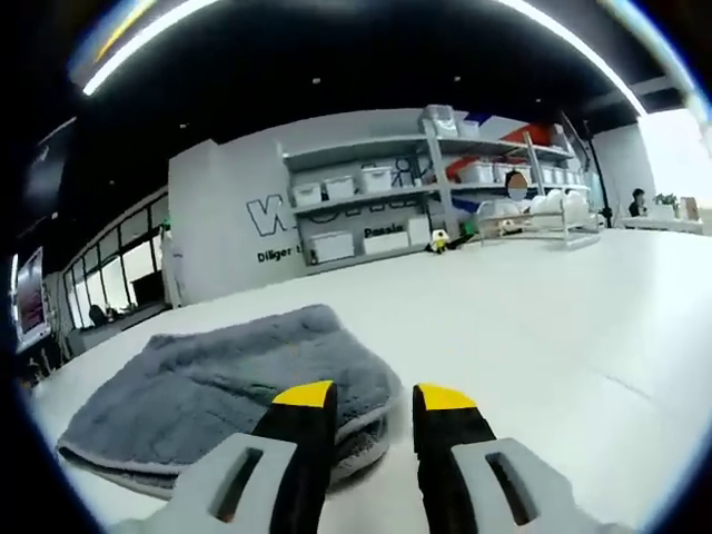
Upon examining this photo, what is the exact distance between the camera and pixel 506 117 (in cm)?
278.4

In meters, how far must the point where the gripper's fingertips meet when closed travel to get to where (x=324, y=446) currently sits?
0.067

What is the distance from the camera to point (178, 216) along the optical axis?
7.187 ft

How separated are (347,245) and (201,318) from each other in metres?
1.869

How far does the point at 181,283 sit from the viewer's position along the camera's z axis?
86.67 inches

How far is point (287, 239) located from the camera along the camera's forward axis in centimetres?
259.0

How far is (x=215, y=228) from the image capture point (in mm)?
2371

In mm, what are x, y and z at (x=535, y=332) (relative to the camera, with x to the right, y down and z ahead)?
(154, 50, 174)

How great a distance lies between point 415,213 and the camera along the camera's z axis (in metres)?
2.749

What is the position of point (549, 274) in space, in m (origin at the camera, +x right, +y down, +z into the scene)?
(0.307, -0.007, 0.315)

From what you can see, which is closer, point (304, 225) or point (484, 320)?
point (484, 320)

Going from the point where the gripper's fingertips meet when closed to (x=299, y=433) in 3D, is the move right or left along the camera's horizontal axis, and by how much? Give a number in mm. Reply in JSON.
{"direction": "left", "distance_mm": 37}

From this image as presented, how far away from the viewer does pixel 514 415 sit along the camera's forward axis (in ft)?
0.317

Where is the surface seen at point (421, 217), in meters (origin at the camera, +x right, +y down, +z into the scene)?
(0.545, -0.632, 2.357)

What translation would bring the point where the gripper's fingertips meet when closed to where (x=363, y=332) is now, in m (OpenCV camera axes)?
(-0.018, 0.011, 0.155)

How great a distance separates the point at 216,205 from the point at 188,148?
40.19 inches

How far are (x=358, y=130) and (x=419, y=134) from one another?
0.809 m

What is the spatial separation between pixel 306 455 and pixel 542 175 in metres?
3.623

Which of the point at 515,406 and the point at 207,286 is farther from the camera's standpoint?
the point at 207,286

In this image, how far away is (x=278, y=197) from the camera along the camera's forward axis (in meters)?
2.509

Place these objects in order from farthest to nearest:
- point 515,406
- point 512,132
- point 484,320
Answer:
point 512,132 → point 484,320 → point 515,406

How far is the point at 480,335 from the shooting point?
204 millimetres

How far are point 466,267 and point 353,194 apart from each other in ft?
6.120

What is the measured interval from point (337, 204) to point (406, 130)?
1568mm

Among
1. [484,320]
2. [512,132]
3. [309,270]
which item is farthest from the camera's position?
[512,132]

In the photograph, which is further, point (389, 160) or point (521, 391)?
point (389, 160)

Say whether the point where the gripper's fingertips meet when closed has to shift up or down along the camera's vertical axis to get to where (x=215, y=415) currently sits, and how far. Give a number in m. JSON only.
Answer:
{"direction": "down", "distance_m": 0.042}
